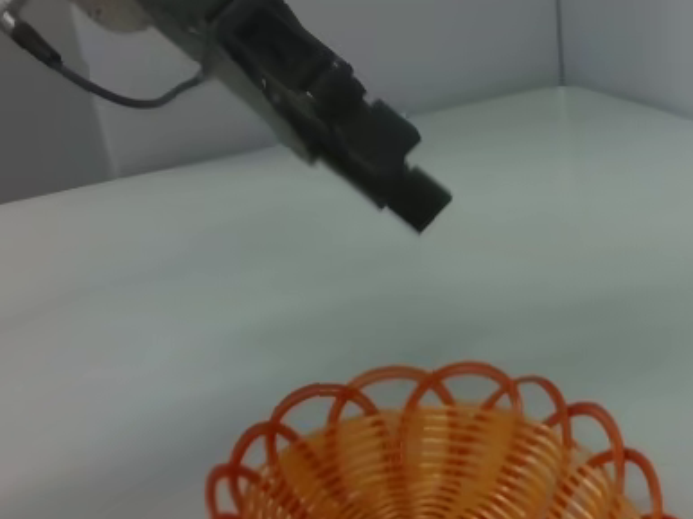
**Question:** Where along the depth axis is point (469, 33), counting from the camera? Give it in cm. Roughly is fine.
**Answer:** It's roughly 94 centimetres from the lens.

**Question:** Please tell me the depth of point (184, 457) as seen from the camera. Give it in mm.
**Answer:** 430 millimetres, roughly.

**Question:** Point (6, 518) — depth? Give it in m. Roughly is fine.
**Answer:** Depth: 0.41 metres.

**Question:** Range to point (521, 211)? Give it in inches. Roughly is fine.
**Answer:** It's 26 inches away.

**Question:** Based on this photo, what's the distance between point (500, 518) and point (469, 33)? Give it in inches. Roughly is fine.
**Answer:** roughly 26 inches

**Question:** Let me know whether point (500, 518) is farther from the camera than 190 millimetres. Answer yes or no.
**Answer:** Yes

